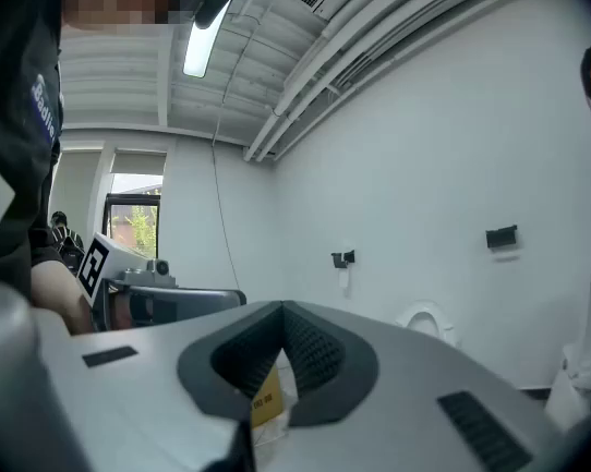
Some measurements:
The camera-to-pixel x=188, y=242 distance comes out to 162 cm.
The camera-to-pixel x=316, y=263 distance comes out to 175 cm.
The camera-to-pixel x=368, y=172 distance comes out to 124 cm.
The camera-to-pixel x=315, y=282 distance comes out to 178 cm.
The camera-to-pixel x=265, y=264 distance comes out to 210 cm.
